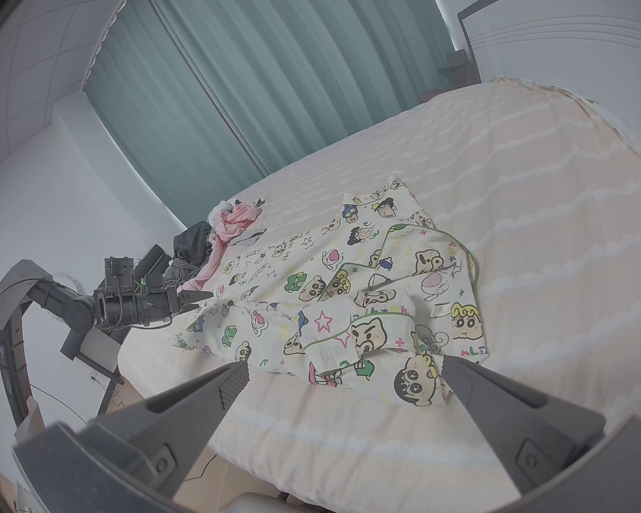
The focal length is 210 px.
Seen from the camera, the spot at pixel x=237, y=160 lies at a depth of 1.723 m.
The camera is separated from the spot at pixel x=266, y=409 by 0.231 m.
For the spot at pixel x=330, y=363 versus the spot at pixel x=487, y=121, the deeper object is the spot at pixel x=487, y=121.
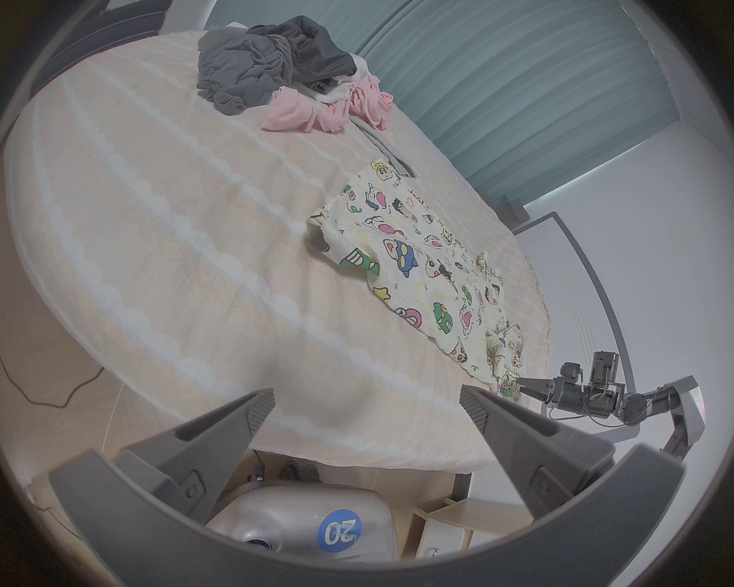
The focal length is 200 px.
Seen from the camera, the spot at pixel x=359, y=138 lies at a depth of 0.367 m.
The camera is separated from the spot at pixel x=205, y=339 by 0.112 m.
For the spot at pixel x=523, y=216 versus the spot at pixel x=395, y=276, the deeper object is the spot at pixel x=523, y=216.
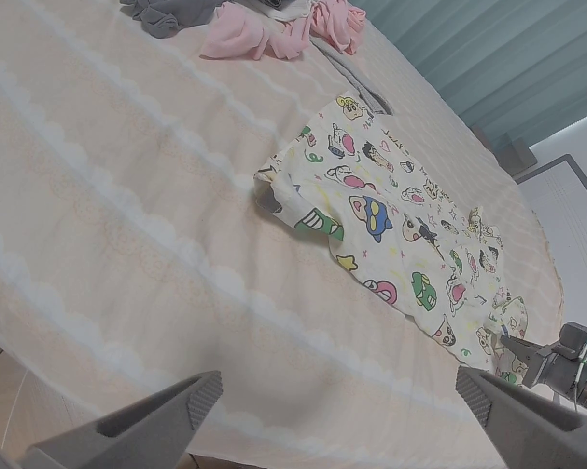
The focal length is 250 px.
Seen from the camera, the spot at pixel x=180, y=136 lies at a depth of 0.196 m.
The camera is separated from the spot at pixel x=263, y=328 by 0.168 m.
For the spot at pixel x=401, y=331 versus the spot at pixel x=386, y=84, the deeper object is the spot at pixel x=386, y=84.
